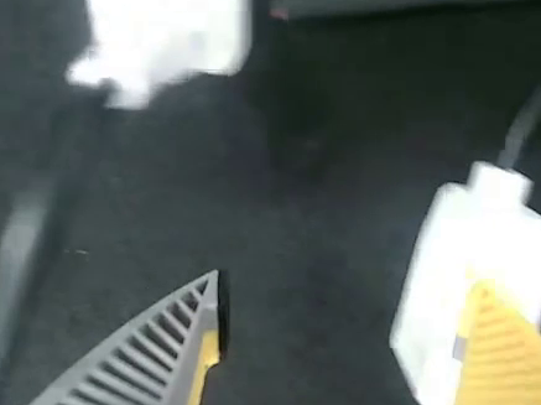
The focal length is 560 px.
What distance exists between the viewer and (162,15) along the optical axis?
0.366 ft

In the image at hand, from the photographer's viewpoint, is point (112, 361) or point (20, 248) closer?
point (112, 361)

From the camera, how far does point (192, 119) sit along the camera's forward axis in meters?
0.14

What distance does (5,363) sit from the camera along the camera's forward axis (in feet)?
0.53

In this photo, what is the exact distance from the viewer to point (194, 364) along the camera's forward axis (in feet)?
0.34

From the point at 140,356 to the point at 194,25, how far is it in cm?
6.5

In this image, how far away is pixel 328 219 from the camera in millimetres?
147

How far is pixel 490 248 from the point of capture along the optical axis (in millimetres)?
115

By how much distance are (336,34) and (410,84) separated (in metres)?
0.02

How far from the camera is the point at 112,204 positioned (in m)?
0.15

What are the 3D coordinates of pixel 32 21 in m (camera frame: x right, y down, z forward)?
(-0.056, -0.043, 0.132)

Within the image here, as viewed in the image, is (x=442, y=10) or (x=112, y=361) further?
(x=442, y=10)

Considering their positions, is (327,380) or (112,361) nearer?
(112,361)

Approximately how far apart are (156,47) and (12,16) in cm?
4.3

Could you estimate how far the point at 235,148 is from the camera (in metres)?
0.14

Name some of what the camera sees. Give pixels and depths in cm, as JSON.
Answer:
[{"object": "white block", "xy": [472, 232], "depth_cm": 11.7}]

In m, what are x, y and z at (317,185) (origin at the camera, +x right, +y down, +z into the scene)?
(0.012, -0.004, 0.144)

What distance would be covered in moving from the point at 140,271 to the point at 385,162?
0.234 ft
